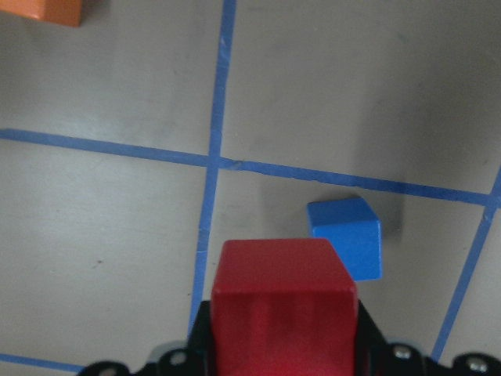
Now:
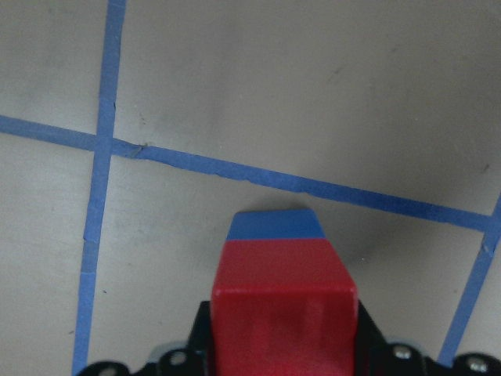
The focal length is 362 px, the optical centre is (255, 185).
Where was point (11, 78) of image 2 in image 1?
[147, 120]
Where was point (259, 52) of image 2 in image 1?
[323, 92]
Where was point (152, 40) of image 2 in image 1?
[247, 88]
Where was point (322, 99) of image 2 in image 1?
[368, 122]
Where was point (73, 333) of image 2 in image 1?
[190, 294]
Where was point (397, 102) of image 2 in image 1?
[421, 120]
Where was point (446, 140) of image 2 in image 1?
[456, 144]
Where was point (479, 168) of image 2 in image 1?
[480, 162]
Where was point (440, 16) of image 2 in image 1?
[450, 60]
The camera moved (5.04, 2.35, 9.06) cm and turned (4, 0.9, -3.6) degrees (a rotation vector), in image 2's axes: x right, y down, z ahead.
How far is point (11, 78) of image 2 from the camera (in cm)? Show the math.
Match in image 1: (147, 120)
Lens distortion: small
Without the rotation = (147, 120) rotated by (-4, -0.9, 3.6) degrees = (145, 139)
Shift in x = 145 - 11 = 134 px
Pixels from centre = 145 - 255 = -110 px
Depth = (focal length × move right - pixels from centre × move ahead) / shift = (362 × 5.04 - (-110) × 9.06) / 134 = (1824.48 - (-996.6)) / 134 = 2821.08 / 134 = 21.1 cm
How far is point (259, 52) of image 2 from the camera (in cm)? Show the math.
Match in image 1: (323, 92)
Lens distortion: small
Without the rotation = (323, 92) rotated by (-4, -0.9, 3.6) degrees = (321, 123)
Shift in y = 123 - 52 = 71 px
Pixels from centre = 123 - 185 = -62 px
Depth = (focal length × move down - pixels from centre × move ahead) / shift = (362 × 2.35 - (-62) × 9.06) / 71 = (850.7 - (-561.72)) / 71 = 1412.42 / 71 = 19.9 cm
